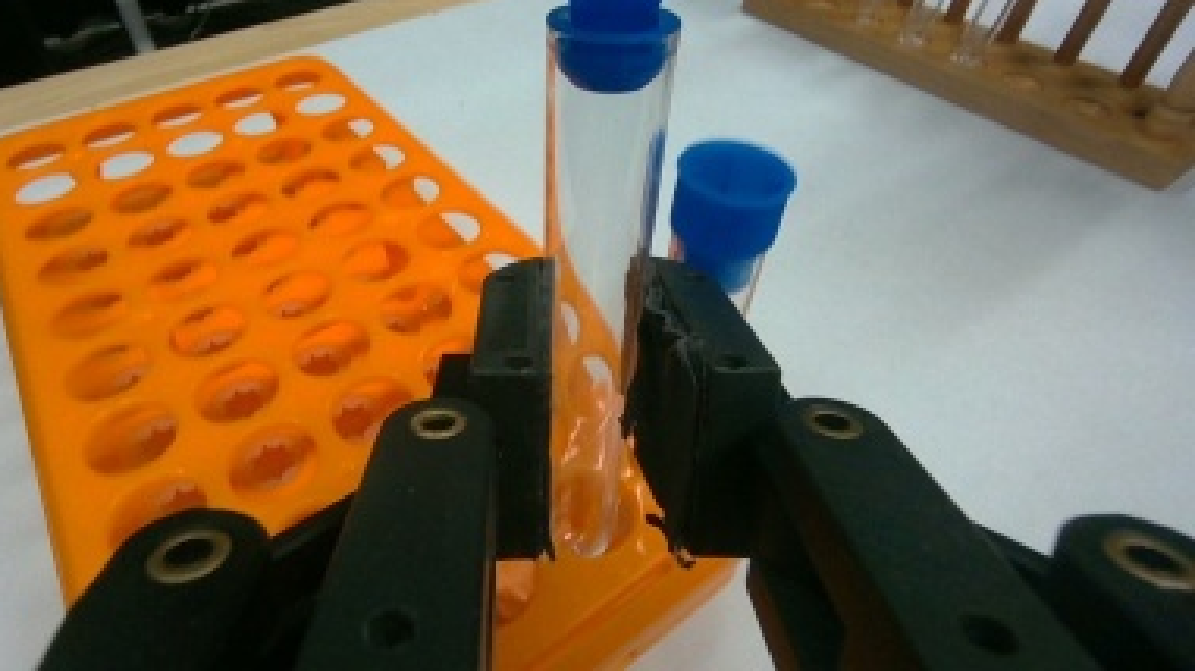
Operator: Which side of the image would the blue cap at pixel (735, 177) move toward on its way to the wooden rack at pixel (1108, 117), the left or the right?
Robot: Right
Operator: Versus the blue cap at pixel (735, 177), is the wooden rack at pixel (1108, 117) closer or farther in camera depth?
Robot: Farther
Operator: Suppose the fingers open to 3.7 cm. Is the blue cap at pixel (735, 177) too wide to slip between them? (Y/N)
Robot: N
